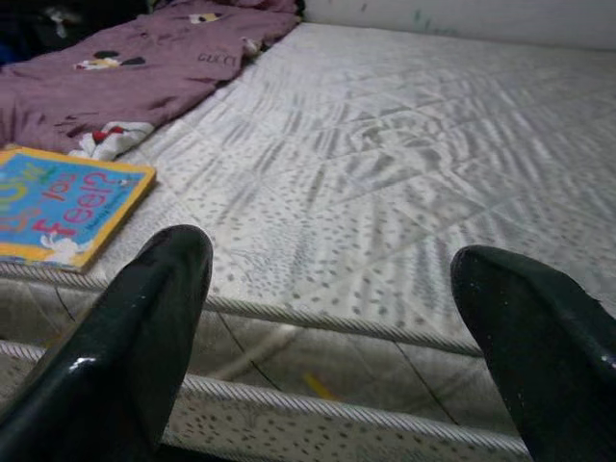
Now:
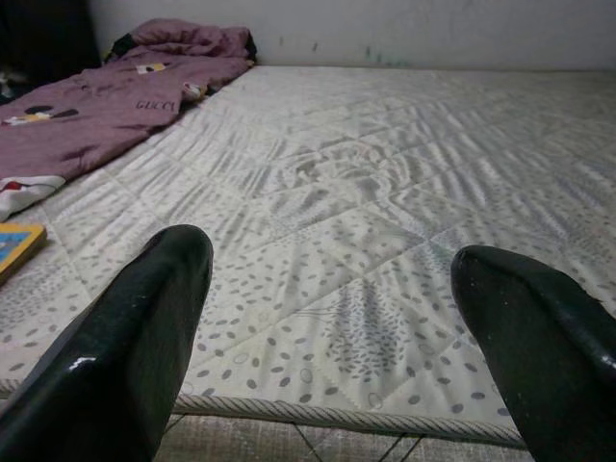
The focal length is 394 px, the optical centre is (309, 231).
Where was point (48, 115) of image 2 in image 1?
[117, 62]
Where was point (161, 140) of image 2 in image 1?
[227, 94]
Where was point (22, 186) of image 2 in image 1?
[124, 130]
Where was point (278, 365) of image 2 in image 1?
[374, 298]
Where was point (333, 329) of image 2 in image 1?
[416, 275]
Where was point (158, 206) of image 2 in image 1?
[243, 159]
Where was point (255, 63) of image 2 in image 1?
[302, 19]
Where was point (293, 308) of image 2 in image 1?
[380, 256]
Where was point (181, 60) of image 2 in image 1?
[231, 11]
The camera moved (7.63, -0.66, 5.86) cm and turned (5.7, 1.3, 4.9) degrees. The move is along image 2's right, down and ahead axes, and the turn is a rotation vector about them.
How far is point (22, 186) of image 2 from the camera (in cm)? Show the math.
Match in image 1: (124, 130)
Lens distortion: small
Without the rotation = (124, 130) rotated by (-5.7, -1.3, -4.9) degrees = (110, 186)
Parallax in x = 110 − 22 = 88 px
Pixels from centre = 110 − 309 = -199 px
Depth = (focal length × move right − pixels from centre × move ahead) / parallax = (394 × 7.63 − (-199) × 5.86) / 88 = (3006.22 − (-1166.14)) / 88 = 4172.36 / 88 = 47.4 cm
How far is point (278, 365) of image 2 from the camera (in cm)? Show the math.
Match in image 1: (374, 298)
Lens distortion: small
Without the rotation = (374, 298) rotated by (-5.7, -1.3, -4.9) degrees = (373, 333)
Parallax in x = 373 − 278 = 95 px
Pixels from centre = 373 − 309 = 64 px
Depth = (focal length × move right − pixels from centre × move ahead) / parallax = (394 × 7.63 − 64 × 5.86) / 95 = (3006.22 − 375.04) / 95 = 2631.18 / 95 = 27.7 cm
